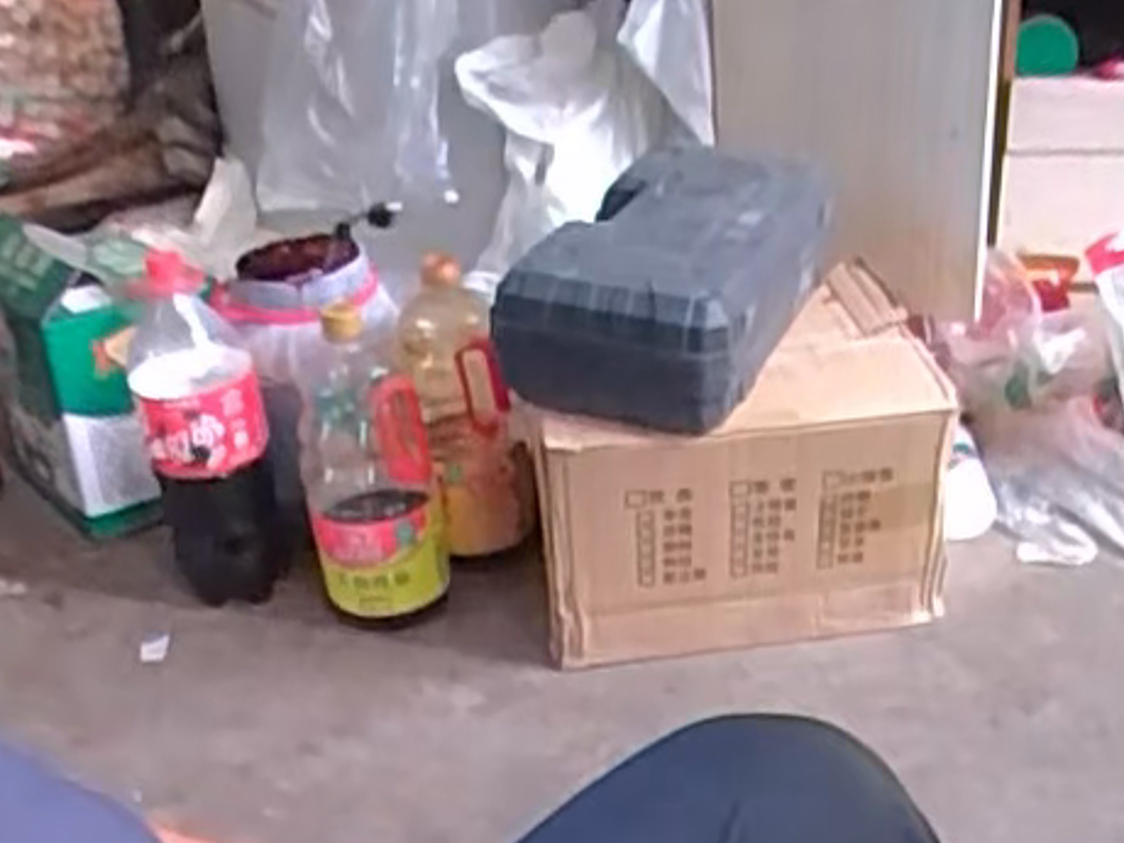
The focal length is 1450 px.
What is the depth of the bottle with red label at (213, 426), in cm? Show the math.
Endpoints: (157, 249), (254, 604)
Actual size ≈ 32.1 cm
Apparent size = sqrt((254 - 157)^2 + (604 - 249)^2) = 368 px
Depth = focal length * actual size / apparent size = 1450 * 32.1 / 368 = 126.5 cm
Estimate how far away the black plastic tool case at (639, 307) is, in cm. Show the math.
Endpoints: (499, 281), (818, 281)
Actual size ≈ 25.4 cm
Apparent size = 818 - 499 = 319 px
Depth = focal length * actual size / apparent size = 1450 * 25.4 / 319 = 115.5 cm
